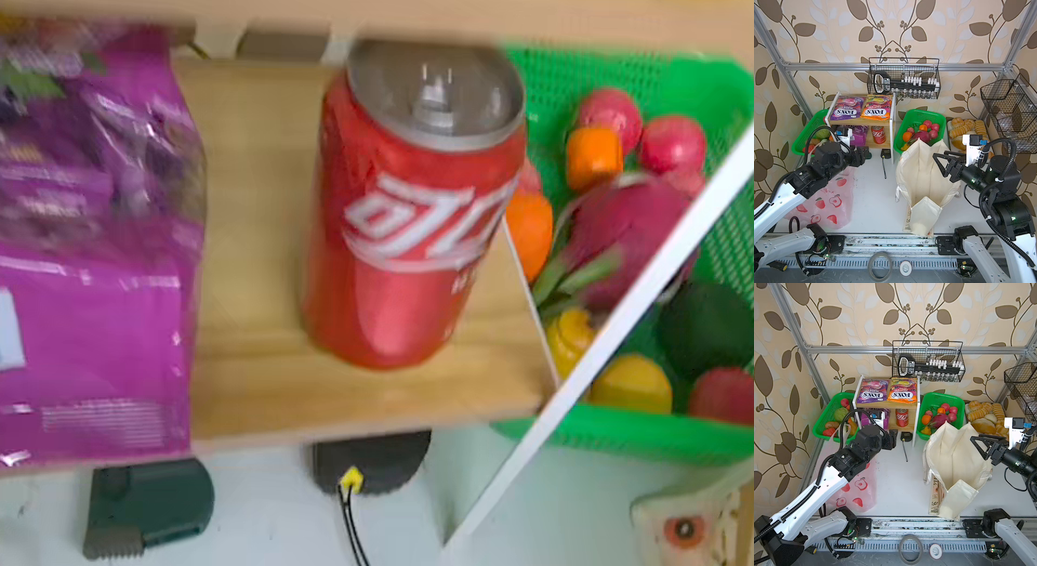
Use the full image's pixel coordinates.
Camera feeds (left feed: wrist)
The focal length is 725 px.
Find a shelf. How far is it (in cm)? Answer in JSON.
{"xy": [258, 309], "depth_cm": 28.9}
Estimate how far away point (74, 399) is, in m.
0.21
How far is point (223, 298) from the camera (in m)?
0.29
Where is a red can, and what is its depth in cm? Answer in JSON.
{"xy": [413, 210], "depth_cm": 21.0}
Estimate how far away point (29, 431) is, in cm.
21.4
